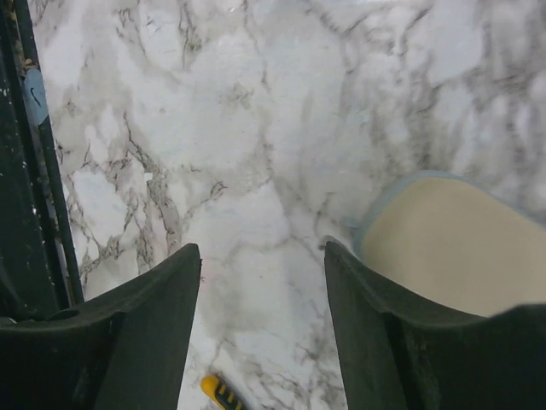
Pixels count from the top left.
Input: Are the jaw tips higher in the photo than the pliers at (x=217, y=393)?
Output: yes
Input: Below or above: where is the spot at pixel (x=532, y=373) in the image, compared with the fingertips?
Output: below
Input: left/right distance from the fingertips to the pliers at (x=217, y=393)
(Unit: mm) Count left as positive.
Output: 37
